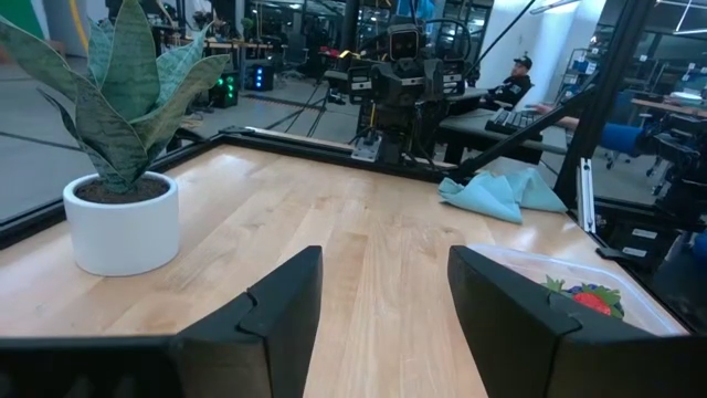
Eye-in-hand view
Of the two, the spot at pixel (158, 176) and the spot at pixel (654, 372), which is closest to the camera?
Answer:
the spot at pixel (654, 372)
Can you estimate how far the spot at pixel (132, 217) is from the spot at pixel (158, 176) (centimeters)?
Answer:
7.5 cm
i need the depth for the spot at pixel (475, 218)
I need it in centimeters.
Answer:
59.9 cm
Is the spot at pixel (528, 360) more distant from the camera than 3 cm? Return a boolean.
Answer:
true
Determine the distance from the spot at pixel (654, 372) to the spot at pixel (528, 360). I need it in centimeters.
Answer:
2.7 cm
